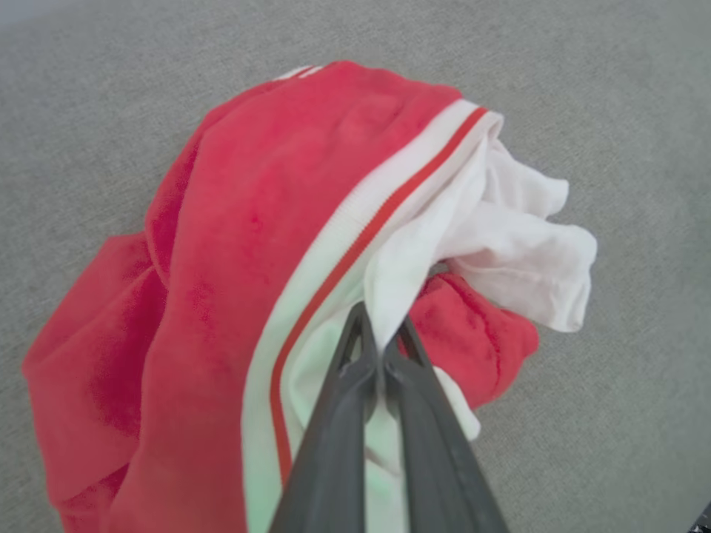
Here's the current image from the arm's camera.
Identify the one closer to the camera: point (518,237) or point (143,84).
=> point (518,237)
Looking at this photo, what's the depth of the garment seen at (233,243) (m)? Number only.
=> 0.116
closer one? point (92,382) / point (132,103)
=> point (92,382)
